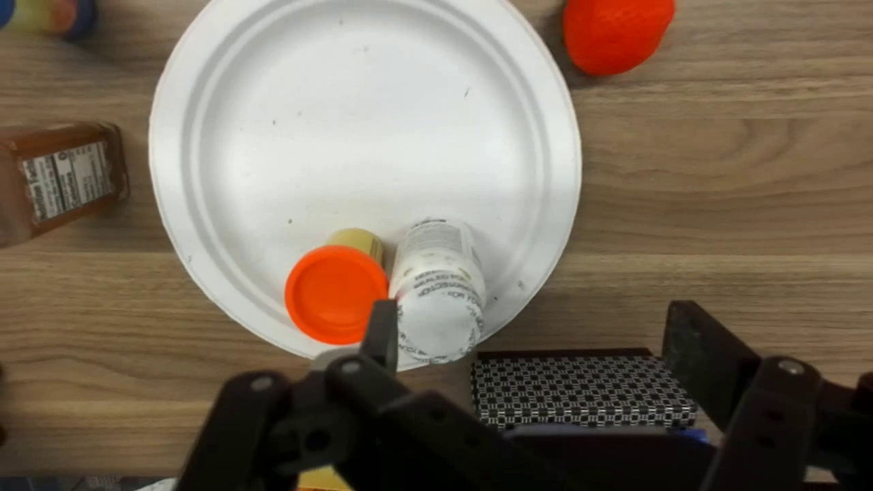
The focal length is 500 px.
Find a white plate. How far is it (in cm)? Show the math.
Location: (381, 122)
Edges: (153, 179), (580, 179)
Size in pixels = 580 − 153 = 427 px
Real size ≈ 21.7 cm
Depth = focal length × real size / size in pixels = 500 × 21.7 / 427 = 25.4 cm
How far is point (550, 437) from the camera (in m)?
0.094
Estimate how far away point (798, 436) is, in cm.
8.6
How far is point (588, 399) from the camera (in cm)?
26.3
